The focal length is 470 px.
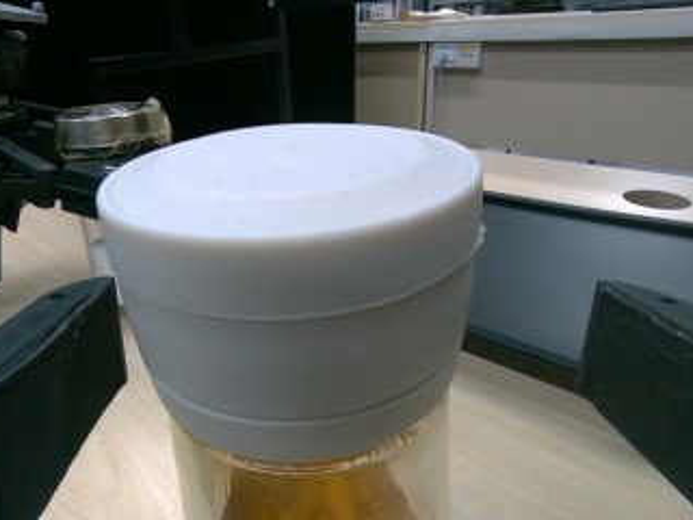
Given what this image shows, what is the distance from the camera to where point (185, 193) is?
6.3cm

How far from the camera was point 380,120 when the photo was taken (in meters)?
2.012

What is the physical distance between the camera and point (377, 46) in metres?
1.869

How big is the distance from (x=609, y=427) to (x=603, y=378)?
0.512 feet

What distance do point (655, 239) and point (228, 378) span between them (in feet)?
1.255

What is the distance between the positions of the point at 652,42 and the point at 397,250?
5.536 ft

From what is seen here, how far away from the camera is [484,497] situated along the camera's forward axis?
188 millimetres

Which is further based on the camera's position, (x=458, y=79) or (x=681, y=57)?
(x=458, y=79)

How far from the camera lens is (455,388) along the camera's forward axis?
0.794 feet

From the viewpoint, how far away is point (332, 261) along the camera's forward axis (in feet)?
0.180

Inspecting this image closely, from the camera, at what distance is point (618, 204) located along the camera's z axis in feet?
1.474

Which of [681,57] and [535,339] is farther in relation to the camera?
[681,57]

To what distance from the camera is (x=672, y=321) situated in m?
0.076

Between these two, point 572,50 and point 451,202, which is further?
point 572,50

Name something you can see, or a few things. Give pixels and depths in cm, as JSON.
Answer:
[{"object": "white lid", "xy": [291, 250], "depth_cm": 5.3}]

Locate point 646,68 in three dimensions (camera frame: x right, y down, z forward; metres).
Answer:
(0.851, -0.549, 1.420)

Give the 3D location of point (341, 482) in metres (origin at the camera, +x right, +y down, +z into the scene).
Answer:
(-0.001, 0.036, 0.076)
